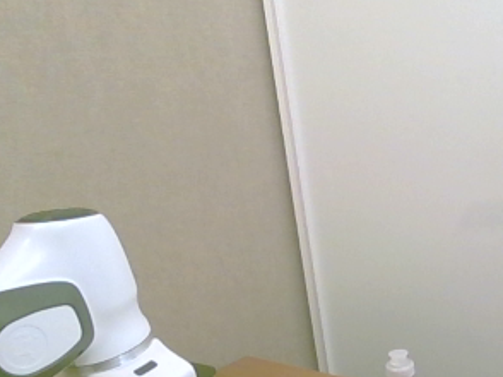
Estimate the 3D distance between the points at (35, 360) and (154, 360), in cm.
11.4
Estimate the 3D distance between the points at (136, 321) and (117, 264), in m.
0.057
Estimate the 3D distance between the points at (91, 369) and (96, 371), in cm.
0.5
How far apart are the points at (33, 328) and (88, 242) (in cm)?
8.8
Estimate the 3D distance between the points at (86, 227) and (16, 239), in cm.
5.6
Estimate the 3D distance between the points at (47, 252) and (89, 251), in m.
0.034
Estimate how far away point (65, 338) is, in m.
0.546
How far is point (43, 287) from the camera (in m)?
0.540
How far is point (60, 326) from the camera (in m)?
0.541
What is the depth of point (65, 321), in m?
0.545
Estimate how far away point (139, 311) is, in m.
0.627
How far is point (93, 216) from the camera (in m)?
0.584
